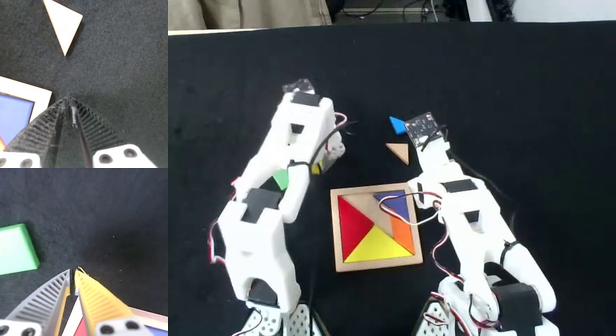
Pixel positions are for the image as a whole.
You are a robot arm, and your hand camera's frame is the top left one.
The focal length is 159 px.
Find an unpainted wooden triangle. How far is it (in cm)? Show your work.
Pixel: (63, 22)
Edges: (53, 28), (82, 17)
Apparent span = sqrt((82 - 53)^2 + (28 - 17)^2) = 31 px
True span ≈ 2.6 cm
Depth = focal length * true span / apparent span = 159 * 2.6 / 31 = 13.3 cm
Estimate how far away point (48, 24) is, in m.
0.133
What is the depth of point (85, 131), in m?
0.092
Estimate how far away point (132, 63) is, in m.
0.141
